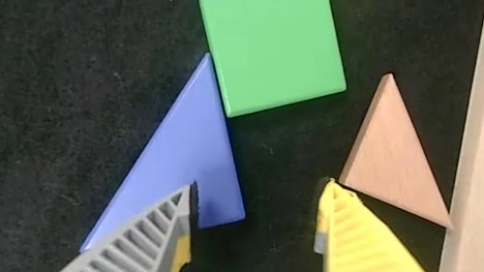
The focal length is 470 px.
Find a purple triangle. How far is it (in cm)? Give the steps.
Location: (178, 160)
Edges: (143, 151), (244, 217)
Apparent size = √((244 − 143)² + (217 − 151)²) = 121 px
Actual size ≈ 3.4 cm
Depth = focal length × actual size ÷ apparent size = 470 × 3.4 ÷ 121 = 13.2 cm
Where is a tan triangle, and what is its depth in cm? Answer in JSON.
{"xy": [390, 160], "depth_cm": 13.5}
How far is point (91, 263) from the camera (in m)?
0.096
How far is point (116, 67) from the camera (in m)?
0.140
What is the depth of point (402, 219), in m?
0.143
